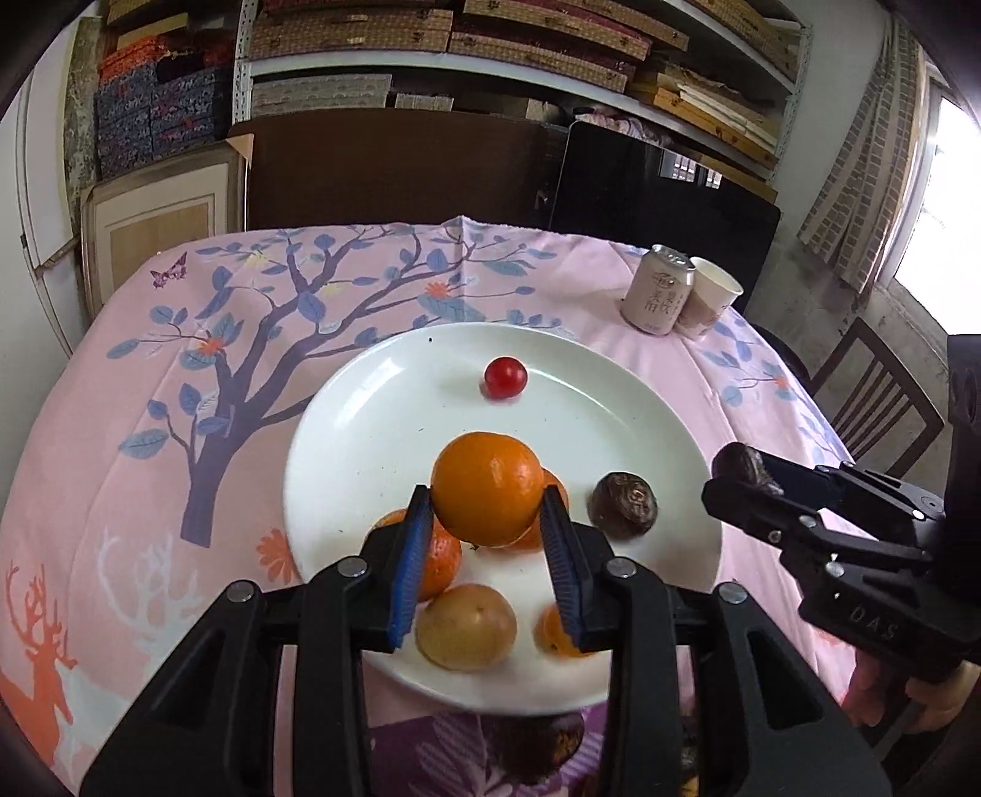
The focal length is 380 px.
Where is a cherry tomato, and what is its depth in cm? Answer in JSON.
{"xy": [506, 377], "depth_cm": 26.0}
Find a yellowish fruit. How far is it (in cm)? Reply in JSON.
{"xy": [466, 626], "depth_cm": 12.9}
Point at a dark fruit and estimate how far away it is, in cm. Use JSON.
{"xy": [623, 506], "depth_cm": 20.1}
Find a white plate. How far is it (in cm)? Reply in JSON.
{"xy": [368, 430], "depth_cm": 22.5}
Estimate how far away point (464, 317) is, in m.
0.347
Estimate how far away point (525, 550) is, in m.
0.192
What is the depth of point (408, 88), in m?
0.791
